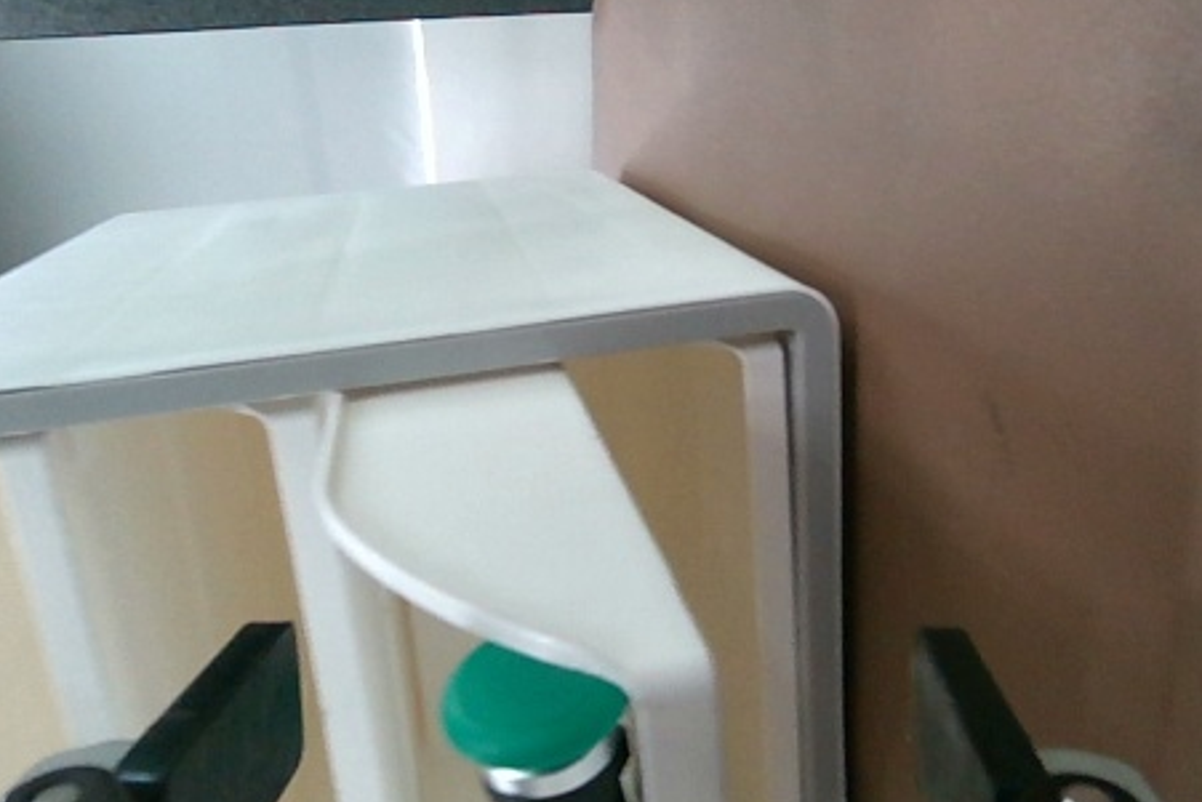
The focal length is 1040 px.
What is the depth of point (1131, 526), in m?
0.187
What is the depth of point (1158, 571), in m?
0.181
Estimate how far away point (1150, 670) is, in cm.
18.5
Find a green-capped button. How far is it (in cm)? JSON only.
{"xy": [515, 712], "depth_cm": 20.5}
